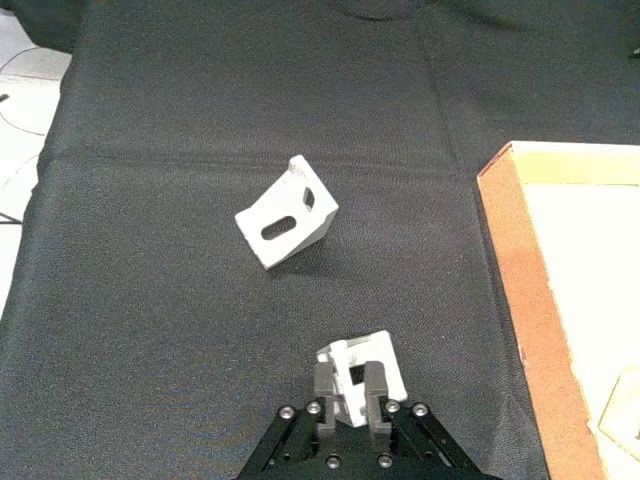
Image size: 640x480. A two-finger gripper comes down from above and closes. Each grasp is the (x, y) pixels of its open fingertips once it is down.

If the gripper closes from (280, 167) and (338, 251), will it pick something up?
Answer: Yes

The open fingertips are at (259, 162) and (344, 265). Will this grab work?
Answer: Yes

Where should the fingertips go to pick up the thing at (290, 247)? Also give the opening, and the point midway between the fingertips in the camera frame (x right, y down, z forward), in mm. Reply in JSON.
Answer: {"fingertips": [[267, 171], [332, 256]], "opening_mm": 62, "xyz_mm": [-11, -16, 220]}

